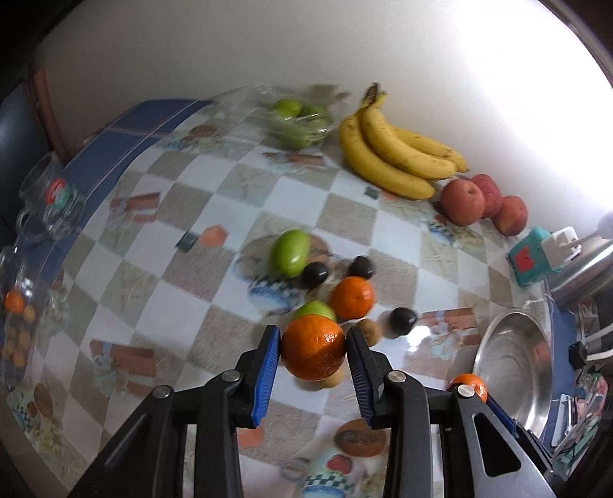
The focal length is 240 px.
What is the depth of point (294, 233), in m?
0.23
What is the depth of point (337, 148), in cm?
35.0
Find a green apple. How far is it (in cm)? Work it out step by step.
Location: (316, 307)
Opposite edges: (297, 309), (333, 310)
Size in pixels = sqrt((333 - 297)**2 + (310 - 309)**2) = 36 px
True size ~ 3.1 cm
Distance = focal length * true size / size in pixels = 240 * 3.1 / 36 = 20.7 cm
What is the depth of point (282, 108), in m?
0.34
